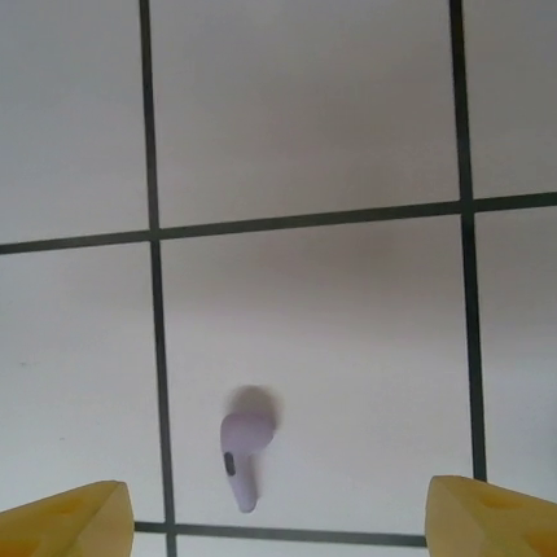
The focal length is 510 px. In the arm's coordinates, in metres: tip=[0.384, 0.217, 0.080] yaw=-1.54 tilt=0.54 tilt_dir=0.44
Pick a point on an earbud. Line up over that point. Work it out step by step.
Earbud: pixel (245, 456)
Spot straight below the gripper: (328, 431)
Offset right in the image ≈ -0.025 m
Offset up in the image ≈ -0.007 m
Image right, in the arm's axes = (cos(yaw), sin(yaw)) = (cos(-1.54), sin(-1.54)) = (0.031, -1.000)
Image up, in the arm's axes = (-sin(yaw), cos(yaw)) = (1.000, 0.031)
Move = offset right * image right + offset up * image up = -0.025 * (0.031, -1.000) + (-0.007) * (1.000, 0.031) = (-0.008, 0.025) m
Target = tip + move = (0.384, 0.217) + (-0.008, 0.025) = (0.376, 0.242) m
Distance to move = sqrt((-0.008)^2 + 0.025^2) = 0.026 m
Lined up to begin with (within 0.02 m)? 0.026 >= 0.02, so no
